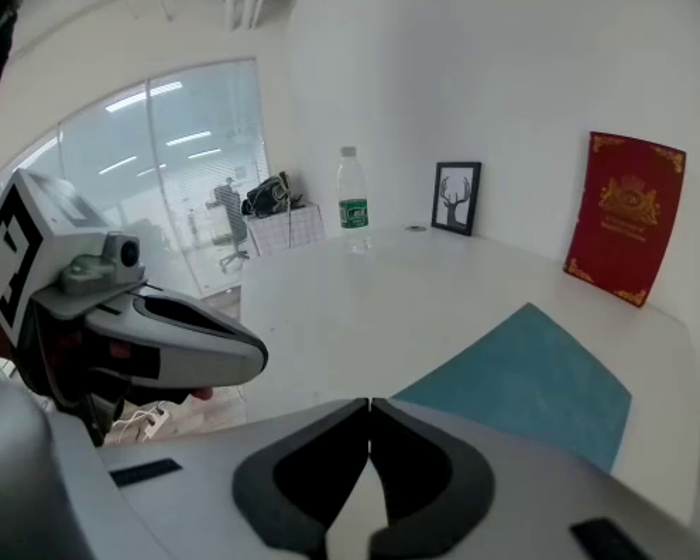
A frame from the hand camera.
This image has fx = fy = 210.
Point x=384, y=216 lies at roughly 92.8 centimeters from the camera.
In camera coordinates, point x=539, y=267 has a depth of 33.0 centimeters.
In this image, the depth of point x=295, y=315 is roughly 29.8 centimeters.
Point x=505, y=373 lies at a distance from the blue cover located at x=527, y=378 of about 2.0 centimeters.
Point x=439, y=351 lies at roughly 20.0 centimeters from the camera.
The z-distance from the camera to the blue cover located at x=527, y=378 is 13.7 centimeters.
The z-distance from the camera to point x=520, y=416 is 11.8 centimeters.
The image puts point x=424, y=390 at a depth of 15.8 centimeters.
